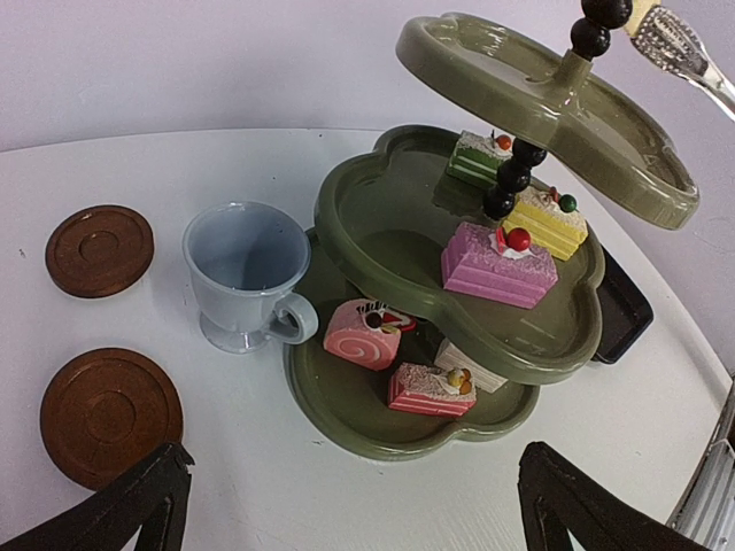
Prompt: Suppose I rotate this shot 90° clockwise to make it portrait. Will the pale blue cup sit higher or lower in the frame than the yellow cake?
A: lower B: higher
Response: B: higher

Prompt: Interpolating halfway from the yellow cake toward the pale blue cup, is the new point to the right or left of where you started?
A: left B: right
Response: A: left

